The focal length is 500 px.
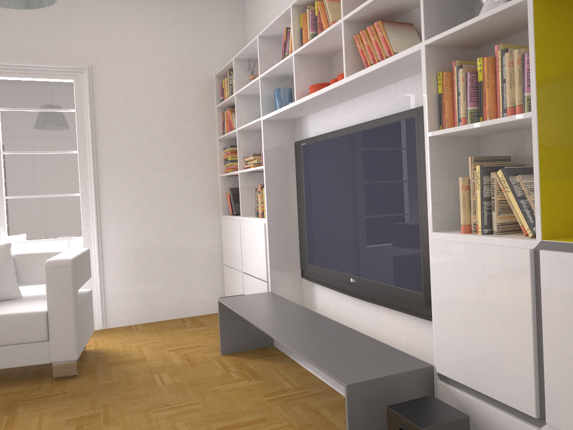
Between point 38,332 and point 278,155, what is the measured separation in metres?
2.15

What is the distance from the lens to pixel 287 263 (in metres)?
4.03

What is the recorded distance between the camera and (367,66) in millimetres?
2596

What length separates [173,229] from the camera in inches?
198

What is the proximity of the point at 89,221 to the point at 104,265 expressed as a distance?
437 millimetres

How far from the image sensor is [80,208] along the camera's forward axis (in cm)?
472

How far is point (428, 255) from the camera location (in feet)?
8.08

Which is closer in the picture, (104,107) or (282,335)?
(282,335)

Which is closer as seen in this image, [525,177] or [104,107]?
[525,177]

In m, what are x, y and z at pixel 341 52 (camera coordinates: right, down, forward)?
(0.37, -1.01, 3.30)

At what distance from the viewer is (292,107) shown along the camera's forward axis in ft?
11.3

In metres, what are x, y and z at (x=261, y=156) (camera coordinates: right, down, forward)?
(-0.23, -0.43, 4.40)

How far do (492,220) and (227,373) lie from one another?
7.28ft

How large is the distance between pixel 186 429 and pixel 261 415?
406 mm

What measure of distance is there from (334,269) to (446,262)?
1409 millimetres

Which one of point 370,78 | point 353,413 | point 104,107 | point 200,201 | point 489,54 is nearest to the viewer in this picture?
point 353,413

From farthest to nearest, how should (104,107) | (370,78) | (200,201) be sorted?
(200,201) > (104,107) > (370,78)

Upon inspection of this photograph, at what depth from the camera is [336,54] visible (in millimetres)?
3364

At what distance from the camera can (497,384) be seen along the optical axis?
1.81m

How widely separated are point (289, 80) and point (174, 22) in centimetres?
172

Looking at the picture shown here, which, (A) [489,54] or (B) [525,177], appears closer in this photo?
(B) [525,177]

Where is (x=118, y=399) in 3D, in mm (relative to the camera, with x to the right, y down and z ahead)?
(-1033, 1197, 3048)

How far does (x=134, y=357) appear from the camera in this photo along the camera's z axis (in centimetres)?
385
